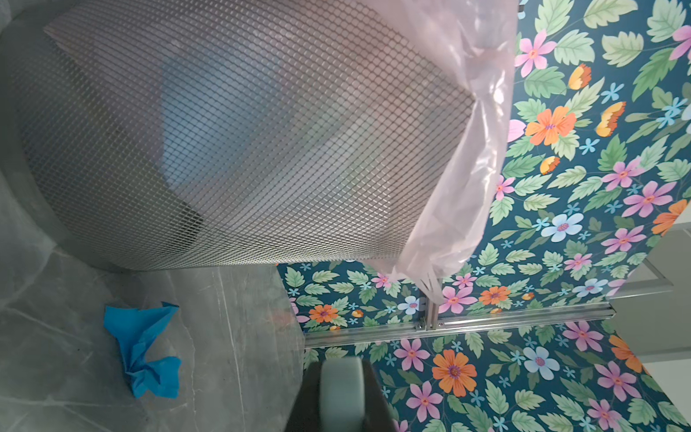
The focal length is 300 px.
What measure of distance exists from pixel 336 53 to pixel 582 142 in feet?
2.016

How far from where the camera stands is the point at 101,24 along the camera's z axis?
172mm

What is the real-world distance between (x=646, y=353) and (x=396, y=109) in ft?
3.899

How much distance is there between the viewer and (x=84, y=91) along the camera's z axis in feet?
0.581

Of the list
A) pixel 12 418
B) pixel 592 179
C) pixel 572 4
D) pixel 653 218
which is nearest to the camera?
pixel 12 418

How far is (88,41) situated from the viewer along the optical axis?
17.3cm

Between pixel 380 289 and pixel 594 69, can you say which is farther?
pixel 380 289

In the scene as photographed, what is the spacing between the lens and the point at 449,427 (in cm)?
76.1

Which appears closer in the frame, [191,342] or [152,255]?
[152,255]

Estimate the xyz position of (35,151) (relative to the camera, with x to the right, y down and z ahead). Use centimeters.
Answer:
(-18.4, -3.6, 17.2)

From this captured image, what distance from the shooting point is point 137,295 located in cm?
26.8

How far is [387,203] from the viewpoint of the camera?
171 mm

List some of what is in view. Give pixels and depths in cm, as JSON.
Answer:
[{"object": "dustpan handle", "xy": [342, 414], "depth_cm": 6.8}]

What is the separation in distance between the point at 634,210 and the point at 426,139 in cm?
80.8

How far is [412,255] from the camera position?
0.606 feet

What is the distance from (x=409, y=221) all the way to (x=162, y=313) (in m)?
0.217

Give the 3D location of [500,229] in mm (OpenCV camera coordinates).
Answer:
(366, 29, 702)

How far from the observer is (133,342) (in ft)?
0.778
